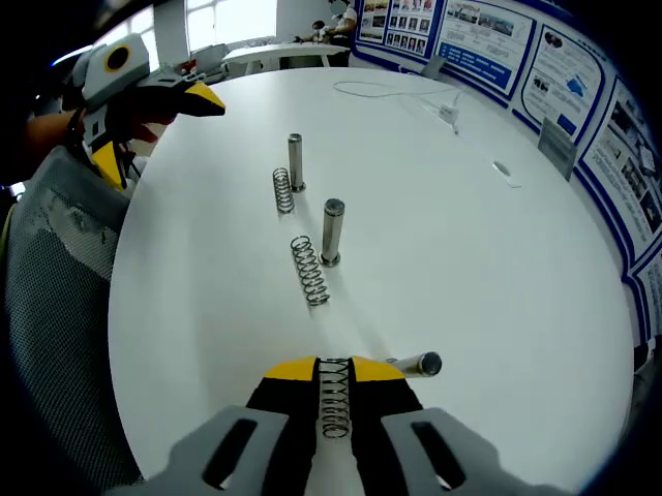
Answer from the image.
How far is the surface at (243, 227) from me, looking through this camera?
7.0in

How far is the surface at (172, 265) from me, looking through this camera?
6.0in

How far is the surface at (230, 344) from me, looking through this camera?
5.0in

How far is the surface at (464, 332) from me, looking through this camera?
5.6in

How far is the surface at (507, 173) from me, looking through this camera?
11.4in

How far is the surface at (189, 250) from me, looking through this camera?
6.4in

